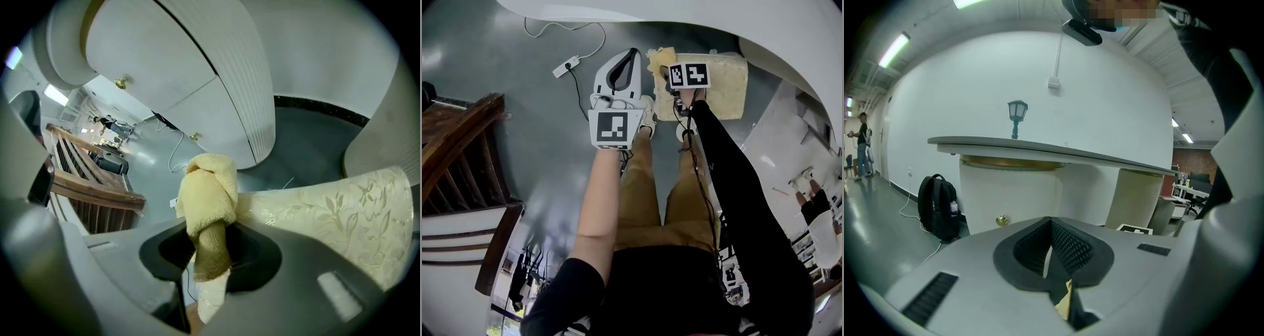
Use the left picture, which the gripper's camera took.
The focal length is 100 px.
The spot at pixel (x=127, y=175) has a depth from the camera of 167 centimeters.
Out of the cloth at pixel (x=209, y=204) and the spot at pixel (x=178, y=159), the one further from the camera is the spot at pixel (x=178, y=159).
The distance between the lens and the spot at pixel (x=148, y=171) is 117 centimeters.
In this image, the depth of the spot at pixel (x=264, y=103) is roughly 23 centimeters.
